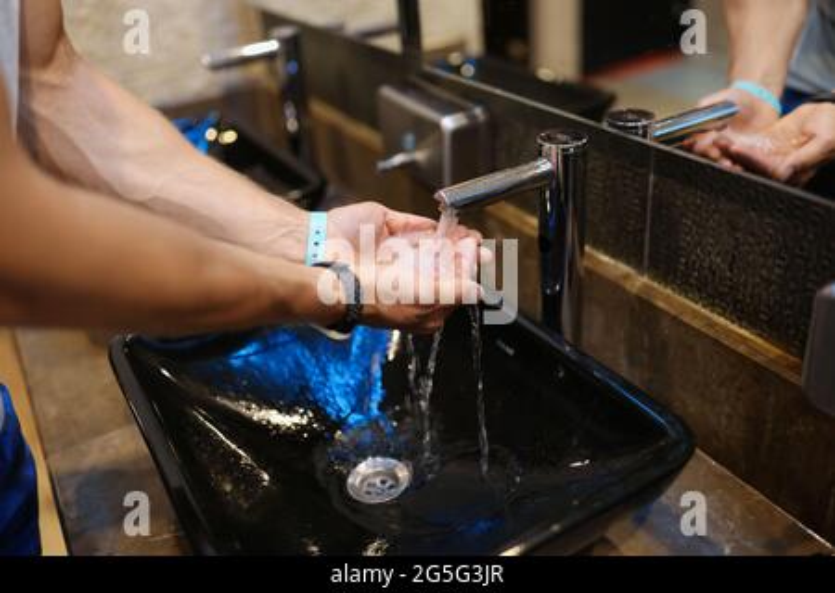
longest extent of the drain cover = 64 mm
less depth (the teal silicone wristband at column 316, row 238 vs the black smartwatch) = The black smartwatch
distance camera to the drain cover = 1126 mm
